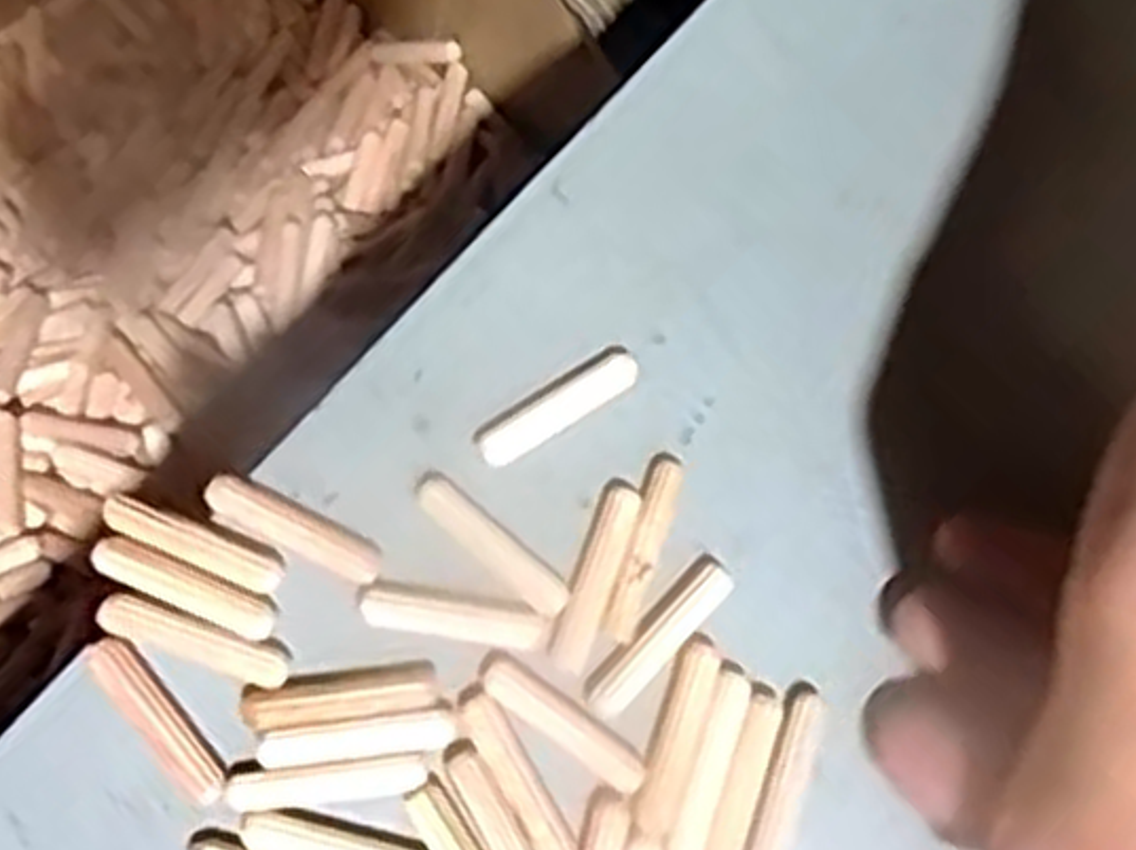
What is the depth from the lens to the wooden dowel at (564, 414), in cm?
23.4
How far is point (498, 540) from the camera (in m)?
0.223
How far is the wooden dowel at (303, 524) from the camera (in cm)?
22.2
